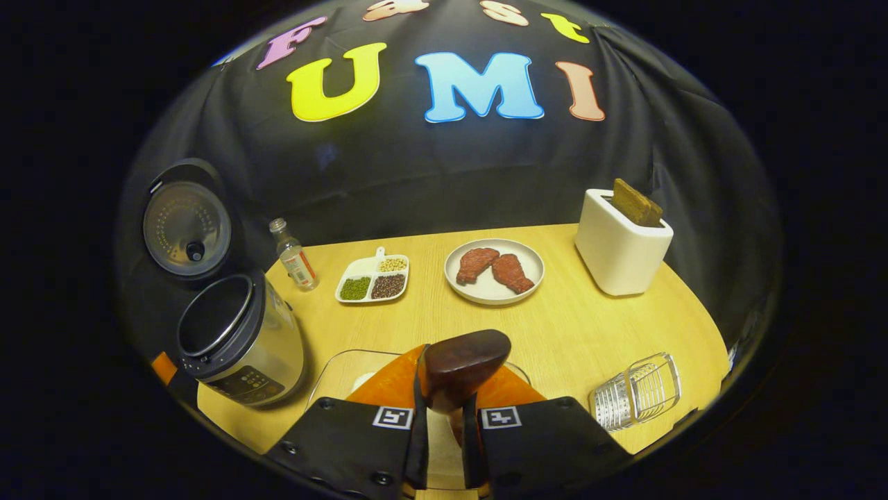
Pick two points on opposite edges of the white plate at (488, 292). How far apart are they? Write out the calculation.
True size ≈ 21.9 cm
Edge pixels: (445, 271), (544, 271)
Apparent size = 544 − 445 = 99 px
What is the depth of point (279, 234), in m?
0.390
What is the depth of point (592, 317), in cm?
32.6
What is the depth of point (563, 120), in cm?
55.6
